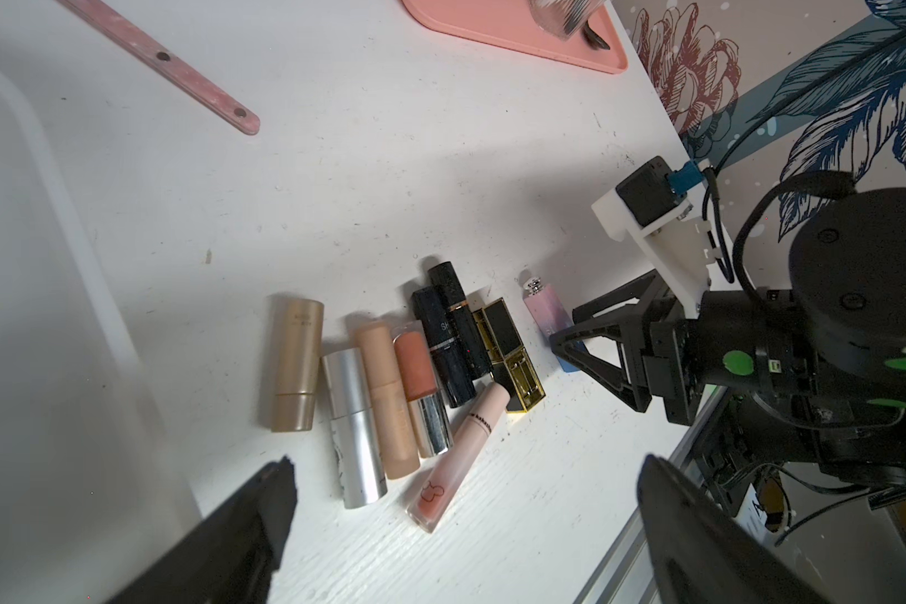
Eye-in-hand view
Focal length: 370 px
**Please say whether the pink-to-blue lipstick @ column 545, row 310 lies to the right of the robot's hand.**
Yes.

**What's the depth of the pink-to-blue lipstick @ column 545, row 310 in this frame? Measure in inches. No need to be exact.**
13

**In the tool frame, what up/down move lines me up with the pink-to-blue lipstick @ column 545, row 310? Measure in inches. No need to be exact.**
down by 4

